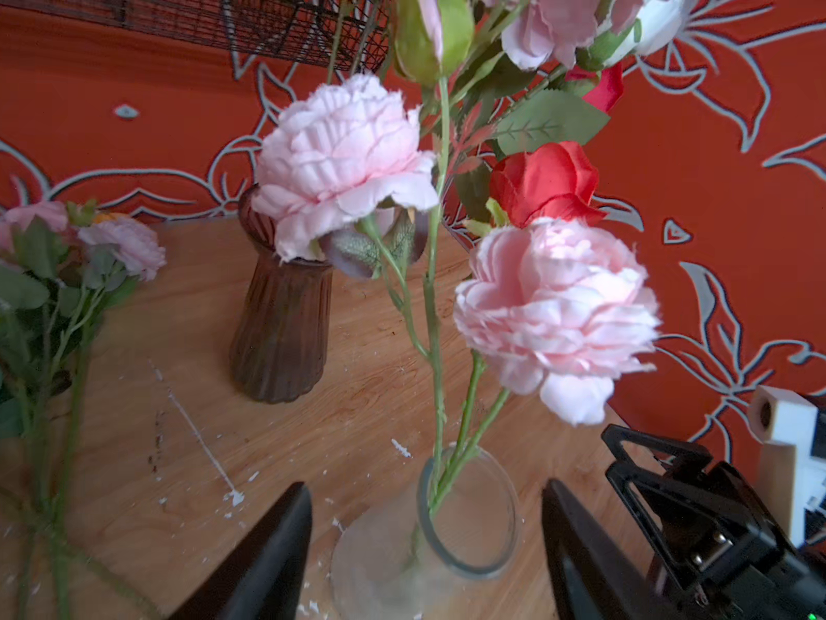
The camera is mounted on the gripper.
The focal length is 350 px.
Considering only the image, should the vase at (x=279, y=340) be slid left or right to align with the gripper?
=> right
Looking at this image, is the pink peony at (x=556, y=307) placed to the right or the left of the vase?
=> right
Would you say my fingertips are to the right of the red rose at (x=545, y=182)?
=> no
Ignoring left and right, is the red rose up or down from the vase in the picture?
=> up
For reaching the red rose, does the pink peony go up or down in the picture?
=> up
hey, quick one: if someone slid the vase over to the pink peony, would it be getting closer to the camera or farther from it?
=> closer
